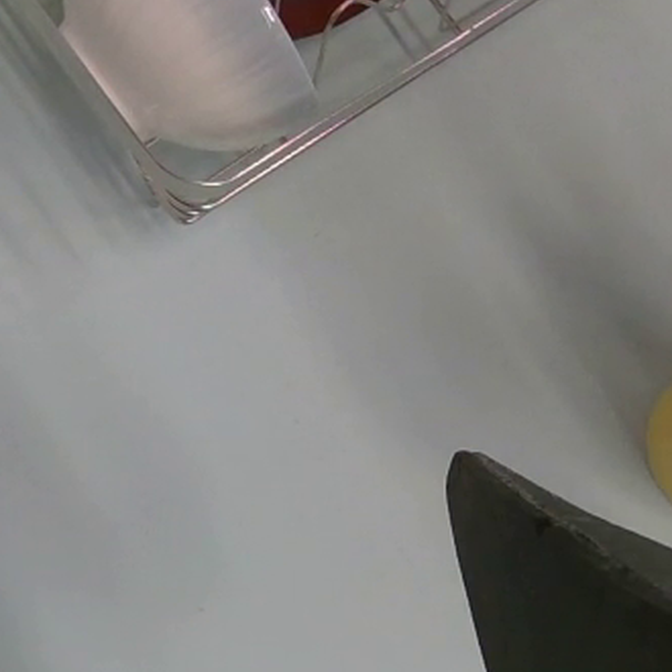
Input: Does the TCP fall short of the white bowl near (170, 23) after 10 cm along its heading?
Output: Yes.
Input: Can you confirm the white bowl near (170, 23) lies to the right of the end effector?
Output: No.
